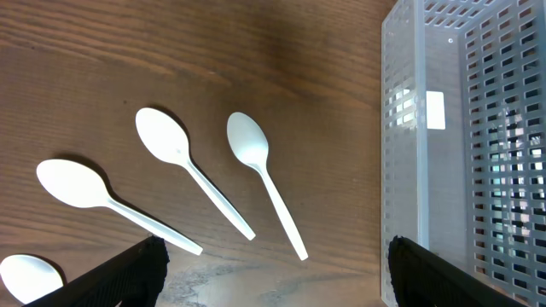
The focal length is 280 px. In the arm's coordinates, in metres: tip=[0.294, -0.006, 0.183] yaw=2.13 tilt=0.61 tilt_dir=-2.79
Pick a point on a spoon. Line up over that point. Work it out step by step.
Spoon: pixel (71, 182)
Going straight down, the gripper lands at: (247, 212)
Gap right in the picture ≈ -0.168 m
Gap up in the picture ≈ 0.029 m
Picture right, in the arm's axes = (cos(yaw), sin(yaw)) = (cos(2.13), sin(2.13)) = (-0.531, 0.848)
Picture up, in the arm's axes = (-sin(yaw), cos(yaw)) = (-0.848, -0.531)
Move = gap right · picture right + gap up · picture up = -0.168 · (-0.531, 0.848) + 0.029 · (-0.848, -0.531) = (0.065, -0.158) m
New position = tip + move = (0.294, -0.006) + (0.065, -0.158) = (0.359, -0.164) m
Length of the move = √(0.065² + (-0.158)²) = 0.171 m
Lined up already (within 0.02 m)? 0.171 ≥ 0.02, so no
